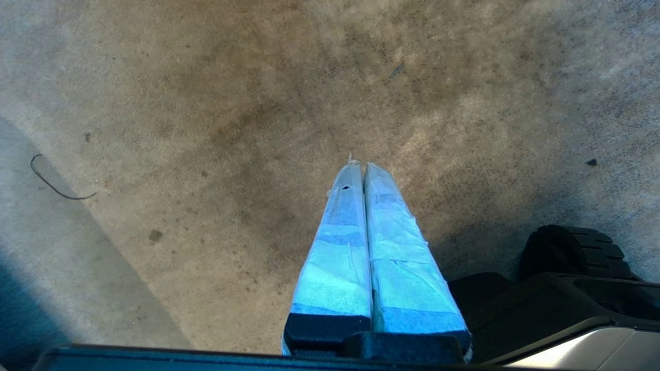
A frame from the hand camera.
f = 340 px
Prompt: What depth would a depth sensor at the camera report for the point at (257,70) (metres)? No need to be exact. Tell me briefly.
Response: About 0.45m.

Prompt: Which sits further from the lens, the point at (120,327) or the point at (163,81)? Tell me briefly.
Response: The point at (120,327) lies farther out.

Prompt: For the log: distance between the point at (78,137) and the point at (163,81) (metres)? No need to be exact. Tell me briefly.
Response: Just about 0.16m.

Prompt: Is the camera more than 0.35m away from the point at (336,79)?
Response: yes

